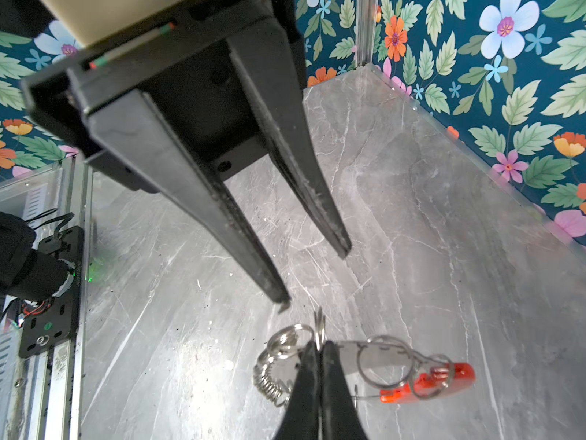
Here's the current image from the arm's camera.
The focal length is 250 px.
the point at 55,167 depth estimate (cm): 62.0
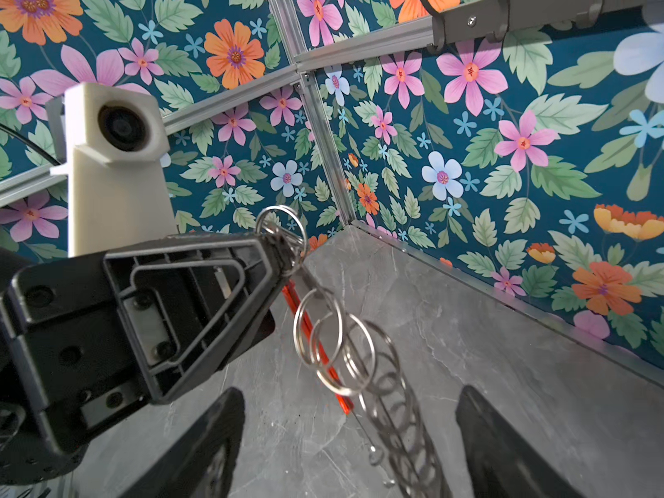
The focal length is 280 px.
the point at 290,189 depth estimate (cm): 75.0
